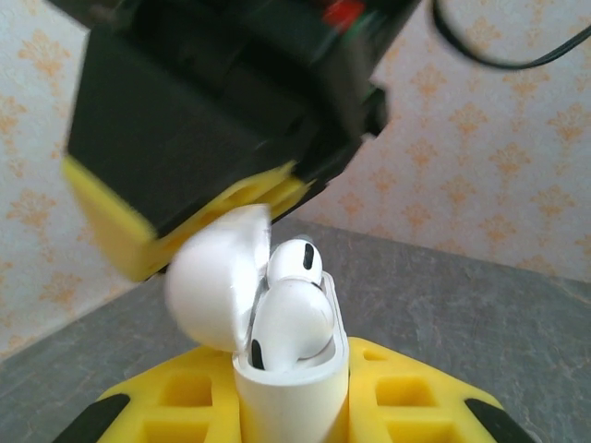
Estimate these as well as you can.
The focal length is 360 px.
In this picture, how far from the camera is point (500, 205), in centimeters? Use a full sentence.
Point (500, 205) lies at roughly 61.6cm from the camera.
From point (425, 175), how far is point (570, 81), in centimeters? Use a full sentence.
Point (570, 81) lies at a distance from point (425, 175) of about 24.7cm.
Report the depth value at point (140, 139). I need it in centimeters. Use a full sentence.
In this image, the depth of point (140, 139) is roughly 8.6cm.
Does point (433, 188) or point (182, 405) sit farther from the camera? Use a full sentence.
Of point (433, 188) and point (182, 405), the one with the larger depth is point (433, 188).
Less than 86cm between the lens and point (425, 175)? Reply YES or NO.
YES
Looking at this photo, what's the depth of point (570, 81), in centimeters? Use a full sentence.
The distance between the camera and point (570, 81) comes out to 50.9cm.
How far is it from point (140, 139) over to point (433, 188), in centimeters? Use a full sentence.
Measured in 3D, the distance from point (140, 139) to point (433, 188) is 66.1cm.
